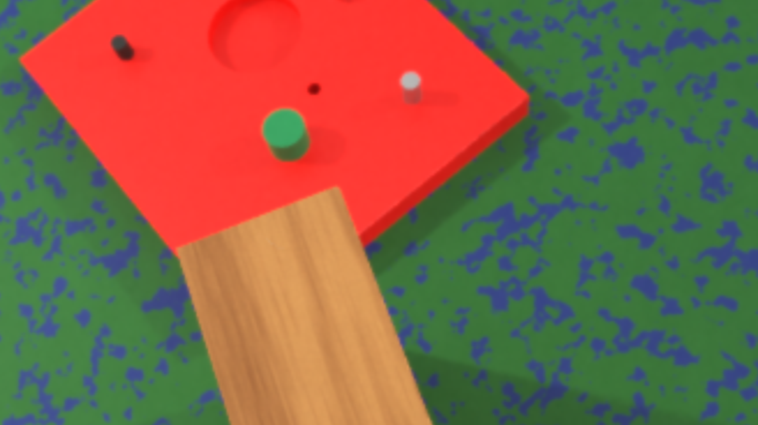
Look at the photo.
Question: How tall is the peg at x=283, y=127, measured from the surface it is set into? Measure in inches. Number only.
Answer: 0.4

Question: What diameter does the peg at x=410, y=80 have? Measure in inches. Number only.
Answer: 0.2

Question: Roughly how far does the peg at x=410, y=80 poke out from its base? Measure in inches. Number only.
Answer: 0.4

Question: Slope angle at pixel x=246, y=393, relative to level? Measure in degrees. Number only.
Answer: 0

